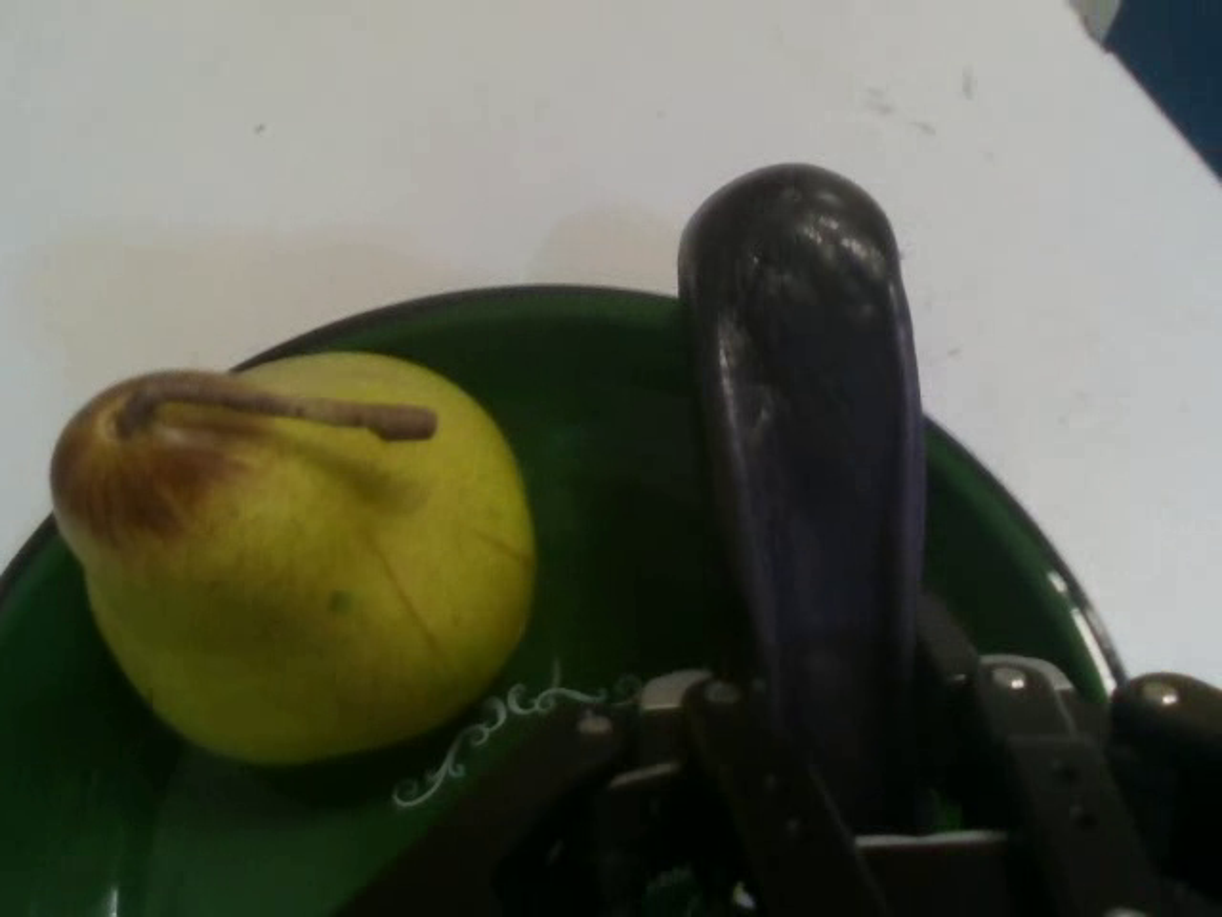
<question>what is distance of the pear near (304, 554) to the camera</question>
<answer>roughly 17.6 cm</answer>
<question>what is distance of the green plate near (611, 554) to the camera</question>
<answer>roughly 25.2 cm</answer>
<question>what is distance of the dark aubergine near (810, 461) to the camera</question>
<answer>roughly 16.5 cm</answer>
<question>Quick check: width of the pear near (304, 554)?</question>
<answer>roughly 7.7 cm</answer>
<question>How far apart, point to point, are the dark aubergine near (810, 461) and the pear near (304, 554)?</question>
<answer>roughly 7.7 cm</answer>
